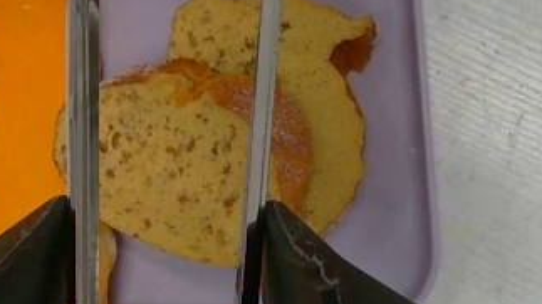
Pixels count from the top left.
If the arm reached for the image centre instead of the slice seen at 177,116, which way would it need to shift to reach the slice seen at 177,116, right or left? Left.
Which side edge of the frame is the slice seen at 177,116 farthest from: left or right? Right.
